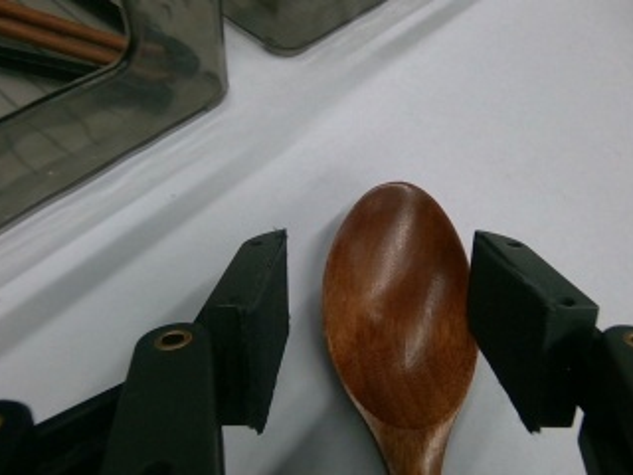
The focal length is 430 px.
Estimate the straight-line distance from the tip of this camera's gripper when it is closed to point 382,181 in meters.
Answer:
0.046

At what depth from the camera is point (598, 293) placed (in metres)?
0.134

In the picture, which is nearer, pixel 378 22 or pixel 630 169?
pixel 630 169

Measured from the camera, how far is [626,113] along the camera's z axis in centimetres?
18.4

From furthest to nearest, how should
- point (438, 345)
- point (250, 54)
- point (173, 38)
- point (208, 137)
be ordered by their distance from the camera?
point (250, 54)
point (208, 137)
point (173, 38)
point (438, 345)

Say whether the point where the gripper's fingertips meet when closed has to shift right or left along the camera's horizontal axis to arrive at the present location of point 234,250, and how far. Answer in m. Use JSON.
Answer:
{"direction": "left", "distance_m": 0.041}

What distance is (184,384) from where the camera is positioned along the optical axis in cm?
6.0

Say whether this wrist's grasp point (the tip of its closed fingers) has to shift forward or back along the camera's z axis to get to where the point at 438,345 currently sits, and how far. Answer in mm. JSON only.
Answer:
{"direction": "back", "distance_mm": 24}

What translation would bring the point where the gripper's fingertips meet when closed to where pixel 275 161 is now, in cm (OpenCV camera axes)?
(-3.0, -3.4, 3.6)

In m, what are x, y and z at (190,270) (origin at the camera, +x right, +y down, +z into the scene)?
(-0.036, 0.009, 0.125)

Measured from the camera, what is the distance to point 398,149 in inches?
6.21

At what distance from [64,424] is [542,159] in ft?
0.559

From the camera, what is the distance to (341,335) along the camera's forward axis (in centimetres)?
9.4

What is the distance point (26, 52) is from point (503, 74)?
7.43 inches

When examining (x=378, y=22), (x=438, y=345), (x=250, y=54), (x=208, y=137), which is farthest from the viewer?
(x=378, y=22)

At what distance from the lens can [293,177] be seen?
5.77 inches

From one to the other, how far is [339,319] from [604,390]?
5.2 centimetres

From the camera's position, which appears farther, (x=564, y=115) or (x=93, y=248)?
(x=564, y=115)

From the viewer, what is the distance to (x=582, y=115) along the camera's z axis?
18.0 centimetres

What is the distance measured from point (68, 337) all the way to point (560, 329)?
11.2 centimetres

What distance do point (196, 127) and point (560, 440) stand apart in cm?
14.8

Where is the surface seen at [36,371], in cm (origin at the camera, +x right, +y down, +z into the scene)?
(-6.8, 3.2, 10.8)

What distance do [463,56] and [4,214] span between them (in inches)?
7.27

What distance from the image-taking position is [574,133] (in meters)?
0.173

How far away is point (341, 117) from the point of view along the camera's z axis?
163 millimetres

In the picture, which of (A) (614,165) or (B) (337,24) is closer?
(A) (614,165)

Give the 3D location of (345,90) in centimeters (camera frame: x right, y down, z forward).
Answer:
(1.2, -5.9, 17.2)
